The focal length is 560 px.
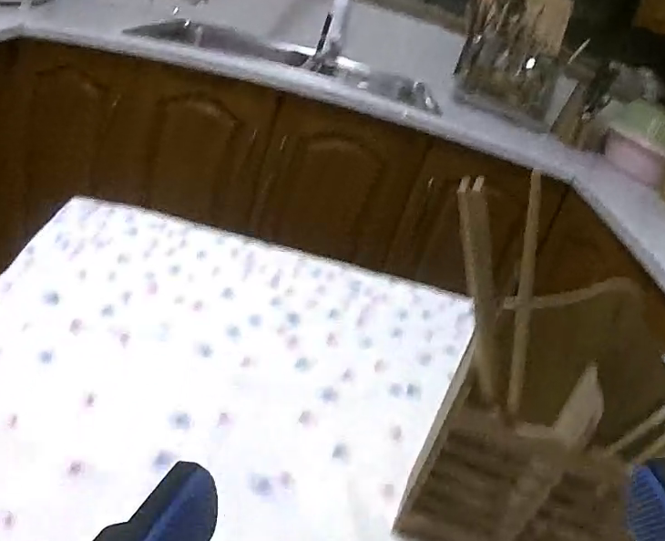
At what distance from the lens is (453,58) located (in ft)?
5.379

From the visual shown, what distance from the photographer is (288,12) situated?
161.5cm

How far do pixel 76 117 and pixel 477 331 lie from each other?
1.290 meters

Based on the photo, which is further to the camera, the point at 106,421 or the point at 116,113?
the point at 116,113

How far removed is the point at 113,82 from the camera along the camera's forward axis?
3.977ft

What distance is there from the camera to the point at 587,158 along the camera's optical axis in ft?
4.947

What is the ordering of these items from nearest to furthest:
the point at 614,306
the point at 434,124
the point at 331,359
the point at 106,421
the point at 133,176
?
the point at 614,306, the point at 106,421, the point at 331,359, the point at 434,124, the point at 133,176

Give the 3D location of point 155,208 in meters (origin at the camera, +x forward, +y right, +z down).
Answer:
(1.358, -0.445, -0.157)

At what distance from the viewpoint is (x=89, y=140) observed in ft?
4.192

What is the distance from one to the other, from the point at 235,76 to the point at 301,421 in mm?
985

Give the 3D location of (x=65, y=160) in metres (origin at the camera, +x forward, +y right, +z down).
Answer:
(1.303, -0.686, -0.285)

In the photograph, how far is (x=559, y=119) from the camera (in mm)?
1621

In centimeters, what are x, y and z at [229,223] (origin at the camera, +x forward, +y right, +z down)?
(136.6, -25.5, -11.5)

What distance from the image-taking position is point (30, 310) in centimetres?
40.5

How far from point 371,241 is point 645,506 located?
1.283 meters

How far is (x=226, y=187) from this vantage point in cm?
132.4

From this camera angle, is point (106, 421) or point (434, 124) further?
point (434, 124)

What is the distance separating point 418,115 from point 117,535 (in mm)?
1236

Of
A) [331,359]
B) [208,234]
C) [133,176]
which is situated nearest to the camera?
[331,359]

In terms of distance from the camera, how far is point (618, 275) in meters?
0.957

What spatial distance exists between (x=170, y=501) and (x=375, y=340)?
41.7 cm

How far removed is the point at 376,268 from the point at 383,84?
1.669ft

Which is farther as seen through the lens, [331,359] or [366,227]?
[366,227]
